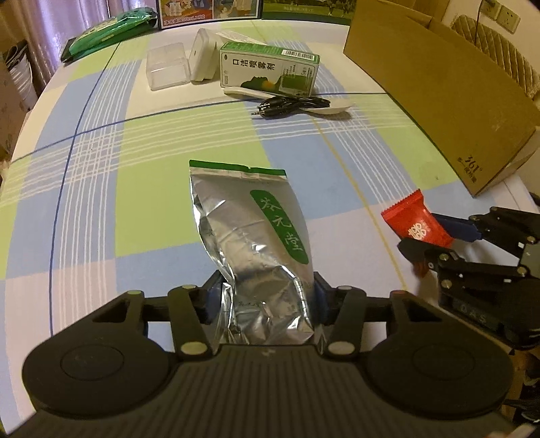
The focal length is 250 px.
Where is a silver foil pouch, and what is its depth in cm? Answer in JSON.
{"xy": [249, 236], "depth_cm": 13.3}
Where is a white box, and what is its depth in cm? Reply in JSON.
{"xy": [202, 56], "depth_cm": 25.1}
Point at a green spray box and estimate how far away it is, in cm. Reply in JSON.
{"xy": [268, 68], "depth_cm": 25.4}
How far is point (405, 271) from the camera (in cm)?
18.6
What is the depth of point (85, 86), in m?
0.282
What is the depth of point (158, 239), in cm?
18.3
